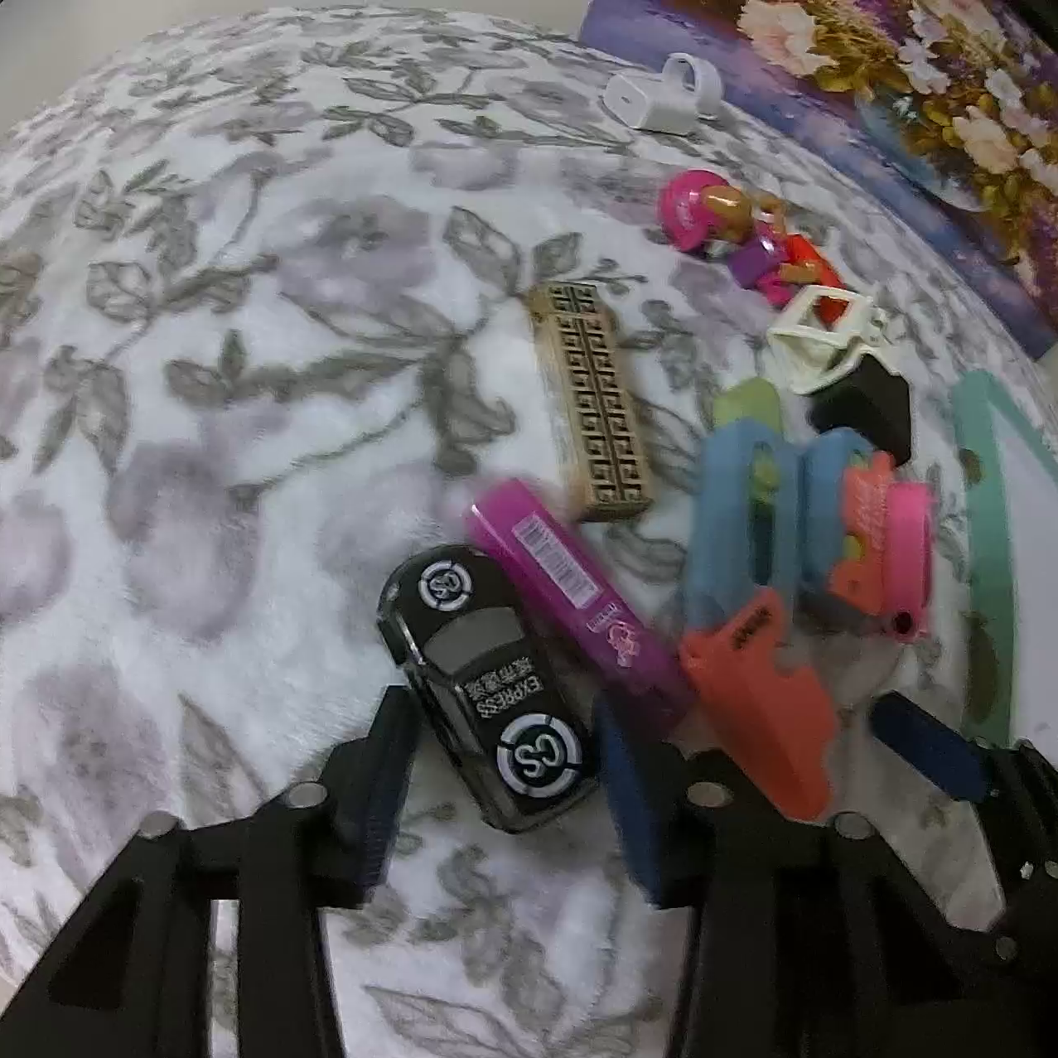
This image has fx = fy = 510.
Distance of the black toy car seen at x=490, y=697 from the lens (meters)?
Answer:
Roughly 0.104 m.
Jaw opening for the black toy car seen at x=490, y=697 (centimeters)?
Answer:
Roughly 3.2 cm.
